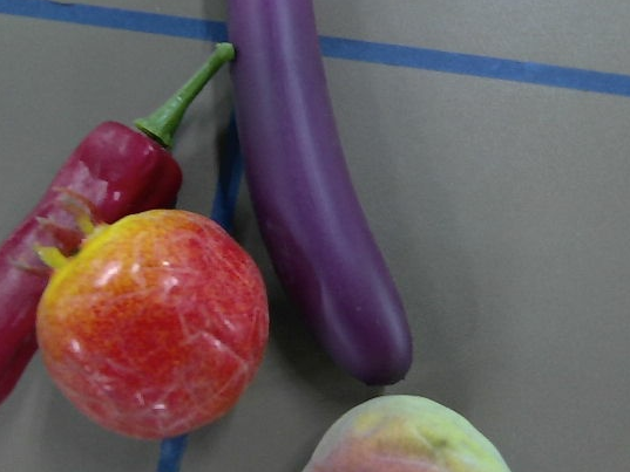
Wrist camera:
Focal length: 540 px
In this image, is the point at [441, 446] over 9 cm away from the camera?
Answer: yes
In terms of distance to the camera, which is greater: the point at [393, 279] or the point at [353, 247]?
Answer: the point at [393, 279]
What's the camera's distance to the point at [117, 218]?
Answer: about 20.8 cm
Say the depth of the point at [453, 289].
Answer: about 23.1 cm
